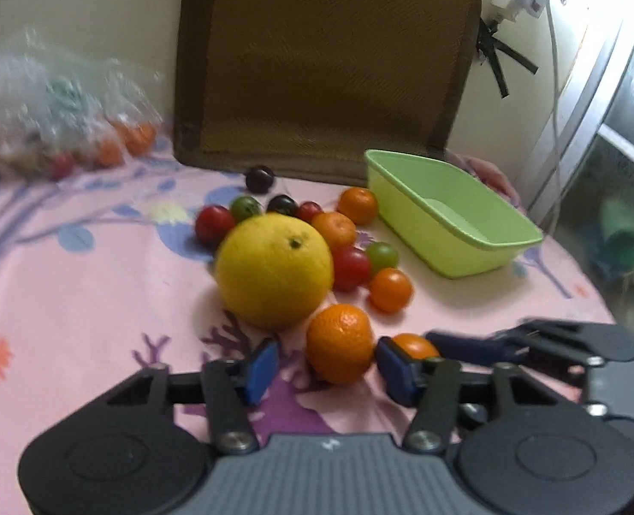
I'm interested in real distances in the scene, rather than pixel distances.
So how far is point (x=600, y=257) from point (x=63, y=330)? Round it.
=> Roughly 76 centimeters.
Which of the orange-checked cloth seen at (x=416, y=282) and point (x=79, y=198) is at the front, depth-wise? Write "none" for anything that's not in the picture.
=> none
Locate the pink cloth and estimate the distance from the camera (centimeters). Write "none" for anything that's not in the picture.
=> (x=87, y=302), 15 centimeters
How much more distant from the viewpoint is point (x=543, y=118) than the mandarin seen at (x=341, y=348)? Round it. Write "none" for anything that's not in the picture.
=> Roughly 33 centimeters.
